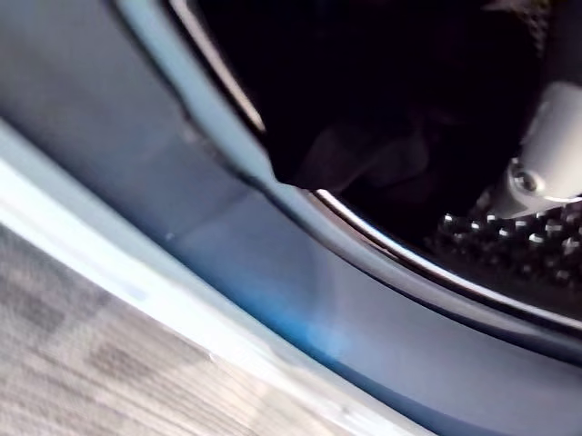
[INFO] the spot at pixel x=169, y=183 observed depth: 5.1 cm
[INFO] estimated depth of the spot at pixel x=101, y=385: 8.3 cm
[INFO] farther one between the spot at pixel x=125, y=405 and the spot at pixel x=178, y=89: The spot at pixel x=125, y=405
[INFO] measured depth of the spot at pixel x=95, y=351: 8.3 cm
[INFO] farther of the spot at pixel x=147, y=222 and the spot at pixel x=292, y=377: The spot at pixel x=292, y=377
